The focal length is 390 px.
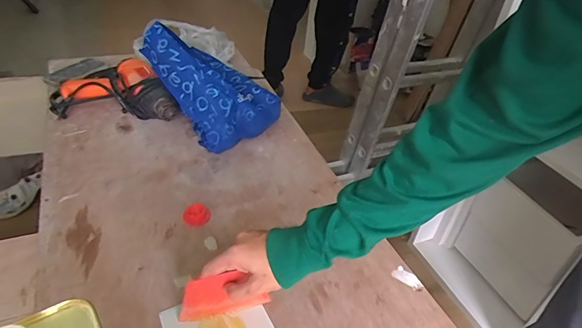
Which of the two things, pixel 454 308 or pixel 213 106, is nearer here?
pixel 213 106

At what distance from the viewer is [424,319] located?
0.524 meters

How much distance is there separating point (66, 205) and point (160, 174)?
0.511ft

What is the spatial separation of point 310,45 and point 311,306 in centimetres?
203.2

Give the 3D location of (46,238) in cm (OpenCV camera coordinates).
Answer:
(-35.7, 10.9, 57.7)

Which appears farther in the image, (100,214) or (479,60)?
(100,214)

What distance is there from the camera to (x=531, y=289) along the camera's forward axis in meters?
1.107

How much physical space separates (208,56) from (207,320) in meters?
0.624

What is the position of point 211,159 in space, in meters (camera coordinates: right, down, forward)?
(-0.150, -0.008, 0.749)

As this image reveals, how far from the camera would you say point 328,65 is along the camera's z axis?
181.8cm

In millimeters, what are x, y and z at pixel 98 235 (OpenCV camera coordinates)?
(-290, 107, 595)

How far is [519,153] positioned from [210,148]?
53.9cm

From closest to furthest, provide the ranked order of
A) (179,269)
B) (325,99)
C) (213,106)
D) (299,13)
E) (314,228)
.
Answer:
(314,228)
(179,269)
(213,106)
(299,13)
(325,99)

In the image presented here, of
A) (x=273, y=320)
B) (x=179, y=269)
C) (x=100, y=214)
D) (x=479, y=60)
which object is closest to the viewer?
(x=479, y=60)

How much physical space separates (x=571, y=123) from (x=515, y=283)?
3.264 ft

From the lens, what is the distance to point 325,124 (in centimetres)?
187.4

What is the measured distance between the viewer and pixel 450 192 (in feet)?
1.209

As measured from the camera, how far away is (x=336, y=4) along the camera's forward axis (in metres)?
1.644

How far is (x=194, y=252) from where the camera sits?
0.586 metres

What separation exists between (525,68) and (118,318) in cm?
51.1

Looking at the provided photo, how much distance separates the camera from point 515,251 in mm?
1156

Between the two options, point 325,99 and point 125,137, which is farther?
point 325,99

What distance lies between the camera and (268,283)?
0.435 meters
